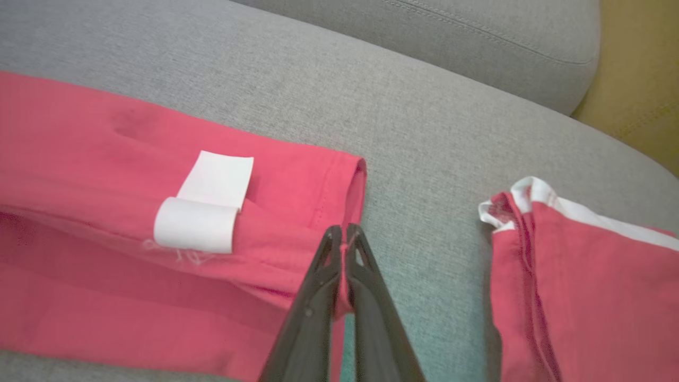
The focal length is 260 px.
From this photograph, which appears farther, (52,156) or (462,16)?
(462,16)

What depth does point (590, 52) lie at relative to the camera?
31.6cm

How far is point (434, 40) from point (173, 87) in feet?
0.97

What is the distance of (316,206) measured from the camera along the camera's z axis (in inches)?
5.48

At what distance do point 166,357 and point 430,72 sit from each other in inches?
10.77

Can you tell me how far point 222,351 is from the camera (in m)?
0.12

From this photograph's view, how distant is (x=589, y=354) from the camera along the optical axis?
0.362 ft

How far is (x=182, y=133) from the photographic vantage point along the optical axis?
0.15m

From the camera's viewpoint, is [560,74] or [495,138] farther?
[560,74]

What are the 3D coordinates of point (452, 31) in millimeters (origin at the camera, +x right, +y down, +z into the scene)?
(134, -216, 306)

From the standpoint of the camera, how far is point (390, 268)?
149 mm

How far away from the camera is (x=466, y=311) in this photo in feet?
0.48

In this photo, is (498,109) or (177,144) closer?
(177,144)

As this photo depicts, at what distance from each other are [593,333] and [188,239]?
0.599 ft

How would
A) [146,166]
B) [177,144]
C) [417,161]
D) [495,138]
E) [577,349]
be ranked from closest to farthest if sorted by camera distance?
[577,349], [146,166], [177,144], [417,161], [495,138]

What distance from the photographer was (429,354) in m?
0.14

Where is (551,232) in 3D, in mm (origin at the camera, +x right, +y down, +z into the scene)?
(106, 10, 127)

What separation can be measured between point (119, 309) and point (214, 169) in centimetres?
7.9

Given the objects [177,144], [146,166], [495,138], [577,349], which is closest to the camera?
[577,349]

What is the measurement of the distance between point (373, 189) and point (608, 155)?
23.3 cm

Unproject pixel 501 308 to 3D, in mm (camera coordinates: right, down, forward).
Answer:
(81, 48, 129)

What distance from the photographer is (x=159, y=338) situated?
117mm

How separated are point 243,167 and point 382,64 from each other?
15.8cm
